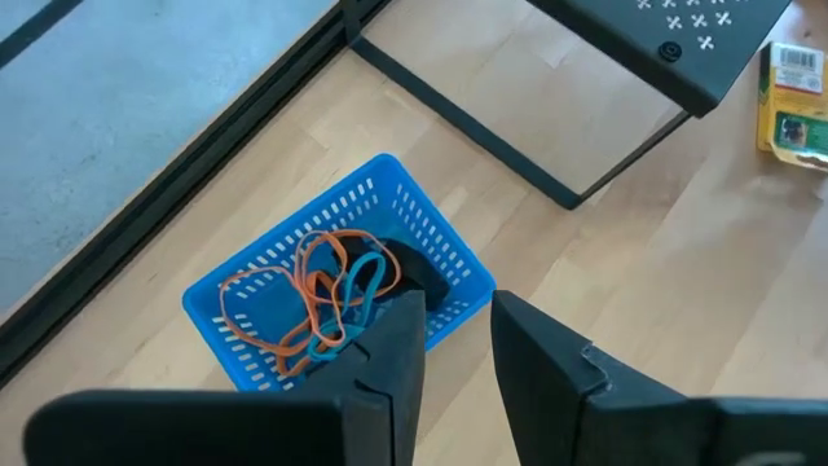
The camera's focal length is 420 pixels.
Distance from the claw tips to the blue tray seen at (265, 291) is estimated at 0.219 metres.
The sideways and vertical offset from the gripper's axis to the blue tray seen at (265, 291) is 0.118 metres left and 0.081 metres down.
